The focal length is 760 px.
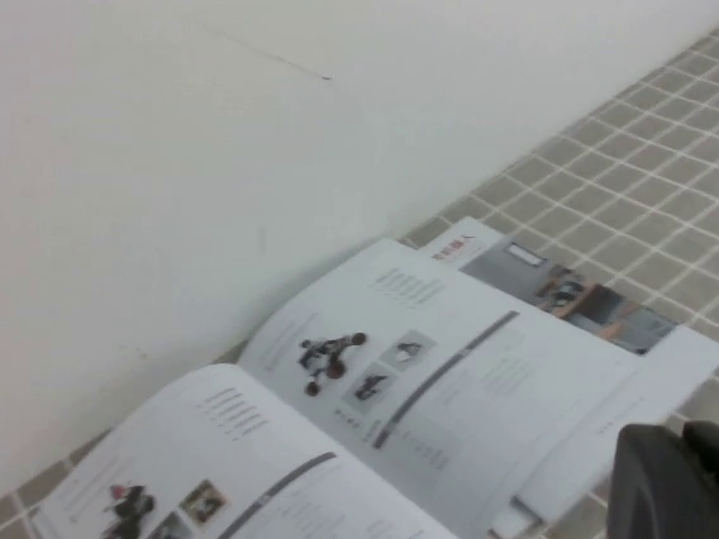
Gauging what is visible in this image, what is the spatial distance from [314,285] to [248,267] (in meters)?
0.082

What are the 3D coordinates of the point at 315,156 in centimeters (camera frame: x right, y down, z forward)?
(-3.8, -9.9, 66.7)

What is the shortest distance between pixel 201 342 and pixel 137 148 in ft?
0.671

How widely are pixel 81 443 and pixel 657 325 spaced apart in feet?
1.626

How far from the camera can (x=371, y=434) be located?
59.7 centimetres

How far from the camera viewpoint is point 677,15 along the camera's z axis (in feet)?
3.032

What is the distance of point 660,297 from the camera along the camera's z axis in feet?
2.168

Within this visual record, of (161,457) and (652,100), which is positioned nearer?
(161,457)

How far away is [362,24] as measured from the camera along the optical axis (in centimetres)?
63.0

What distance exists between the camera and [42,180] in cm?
52.7

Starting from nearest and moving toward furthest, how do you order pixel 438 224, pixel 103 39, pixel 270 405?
pixel 103 39 < pixel 270 405 < pixel 438 224

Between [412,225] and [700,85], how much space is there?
41.1 centimetres

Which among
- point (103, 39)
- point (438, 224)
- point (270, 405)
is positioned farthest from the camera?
point (438, 224)

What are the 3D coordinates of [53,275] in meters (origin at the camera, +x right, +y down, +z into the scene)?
(-0.225, 0.004, 0.569)

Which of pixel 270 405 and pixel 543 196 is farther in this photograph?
pixel 543 196

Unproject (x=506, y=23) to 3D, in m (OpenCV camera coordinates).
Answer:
(0.141, -0.235, 0.739)

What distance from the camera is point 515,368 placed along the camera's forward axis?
607 millimetres

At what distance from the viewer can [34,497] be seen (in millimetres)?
632

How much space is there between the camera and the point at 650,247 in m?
0.714

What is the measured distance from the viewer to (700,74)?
93.9cm

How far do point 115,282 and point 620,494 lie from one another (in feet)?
1.796

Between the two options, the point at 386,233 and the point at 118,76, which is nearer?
the point at 118,76

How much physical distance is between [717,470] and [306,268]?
2.112 feet
